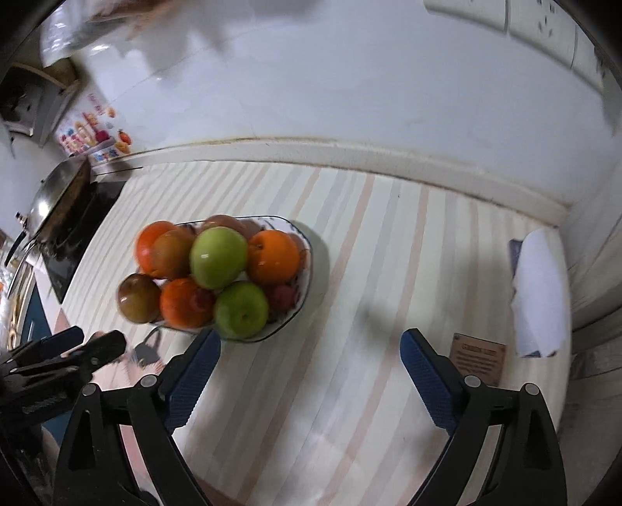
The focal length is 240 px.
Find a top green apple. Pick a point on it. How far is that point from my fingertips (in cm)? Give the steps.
Where the fingertips would meet: at (311, 330), depth ≈ 12.9 cm
Top green apple: at (218, 257), depth ≈ 19.8 cm
Forward = object depth − fingertip depth = 19.8 − 12.9 = 6.9 cm
Right of the fingertips ≈ -8.0 cm
Down from the fingertips ≈ -4.3 cm
Total distance = √(forward² + right² + down²) = √(6.9² + (-8.0)² + (-4.3)²) = 11.4 cm
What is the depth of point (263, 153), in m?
0.378
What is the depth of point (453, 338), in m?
0.211
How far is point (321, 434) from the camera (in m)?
0.193
